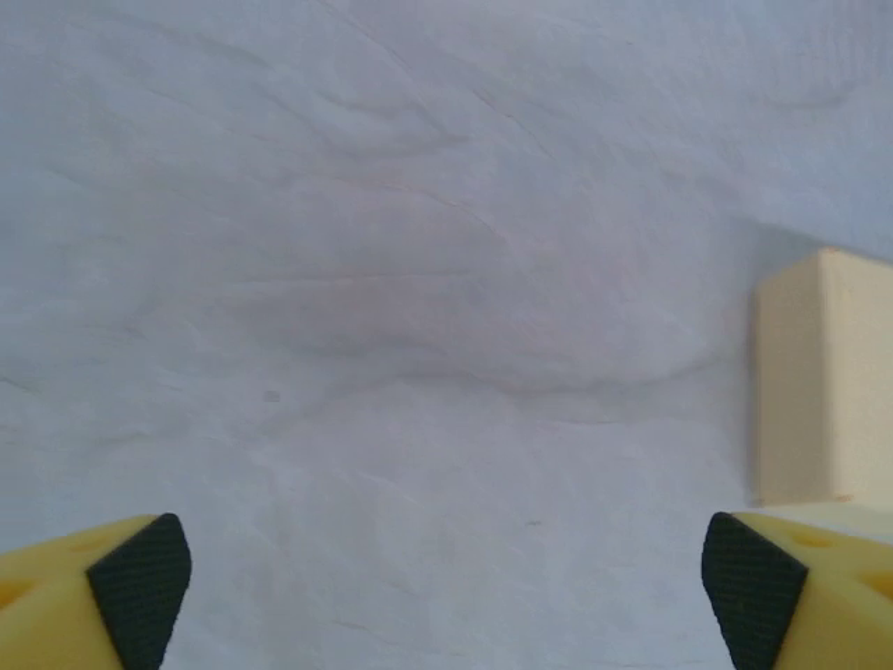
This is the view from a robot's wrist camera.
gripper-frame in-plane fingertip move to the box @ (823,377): right by 0.150 meters and down by 0.035 meters
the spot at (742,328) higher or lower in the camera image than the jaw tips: higher
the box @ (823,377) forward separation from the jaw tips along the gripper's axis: 0.116 meters
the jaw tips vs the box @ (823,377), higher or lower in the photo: lower
